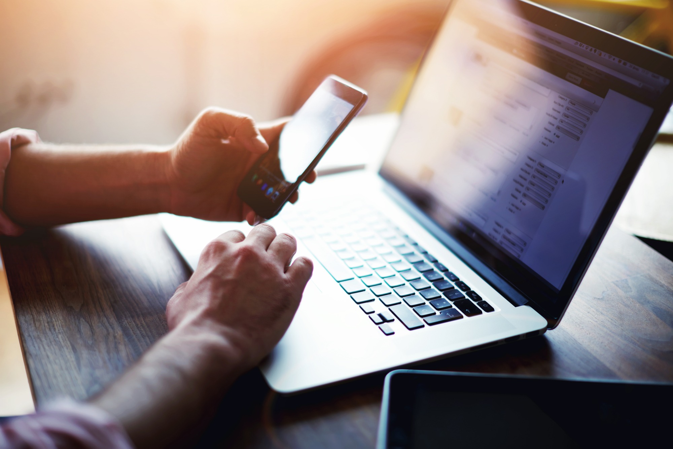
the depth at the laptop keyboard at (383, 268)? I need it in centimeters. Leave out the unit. 52.5
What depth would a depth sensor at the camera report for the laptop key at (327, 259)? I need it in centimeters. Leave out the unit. 53.2
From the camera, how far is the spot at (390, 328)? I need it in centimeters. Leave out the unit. 45.7
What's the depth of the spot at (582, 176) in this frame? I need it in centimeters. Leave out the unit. 46.9
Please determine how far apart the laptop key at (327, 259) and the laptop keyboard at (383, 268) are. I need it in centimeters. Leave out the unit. 4.9
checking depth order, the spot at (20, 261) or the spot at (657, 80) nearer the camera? spot at (657, 80)
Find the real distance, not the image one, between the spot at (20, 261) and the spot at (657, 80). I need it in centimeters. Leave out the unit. 52.2
